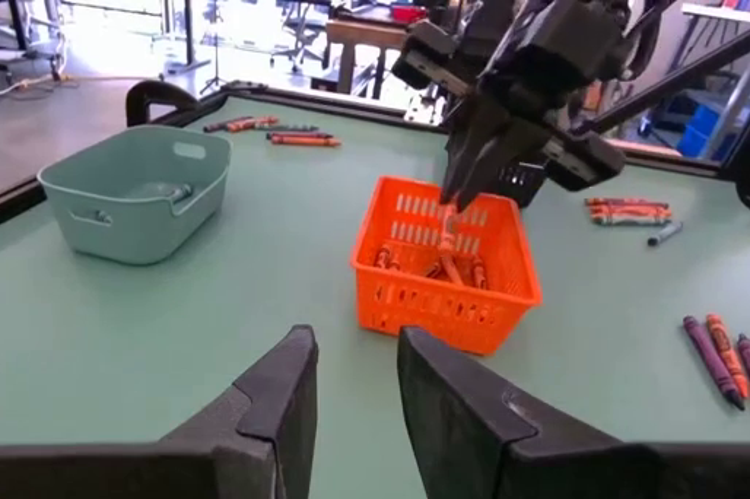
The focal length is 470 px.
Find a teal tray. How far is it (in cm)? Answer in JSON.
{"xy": [126, 225], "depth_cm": 33.8}
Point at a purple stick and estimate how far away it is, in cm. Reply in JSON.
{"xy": [709, 356], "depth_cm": 33.6}
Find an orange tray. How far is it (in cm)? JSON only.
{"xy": [470, 315], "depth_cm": 30.2}
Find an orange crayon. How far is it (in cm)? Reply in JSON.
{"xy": [715, 326], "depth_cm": 36.2}
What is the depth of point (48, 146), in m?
2.428
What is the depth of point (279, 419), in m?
0.064
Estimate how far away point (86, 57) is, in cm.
354.4
